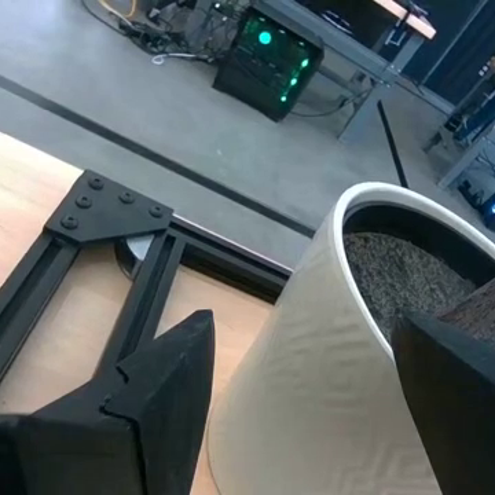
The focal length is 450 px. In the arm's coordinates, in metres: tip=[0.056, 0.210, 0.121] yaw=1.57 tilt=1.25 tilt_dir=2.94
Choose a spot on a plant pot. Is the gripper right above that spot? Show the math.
Plant pot: pixel (311, 433)
Going straight down, the gripper lands: below the image
Offset right in the image ≈ 0.033 m
Offset up in the image ≈ 0.001 m
Image right, in the arm's axes = (cos(yaw), sin(yaw)) = (cos(1.57), sin(1.57)) = (0.001, 1.000)
Image up, in the arm's axes = (-sin(yaw), cos(yaw)) = (-1.000, 0.001)
Move = offset right × image right + offset up × image up = 0.033 × (0.001, 1.000) + 0.001 × (-1.000, 0.001) = (-0.001, 0.033) m
Goal = tip + move = (0.056, 0.210) + (-0.001, 0.033) = (0.055, 0.243) m
Length of the move = √((-0.001)² + 0.033²) = 0.033 m
Lined up (within 0.02 m)? 0.033 ≥ 0.02, so no
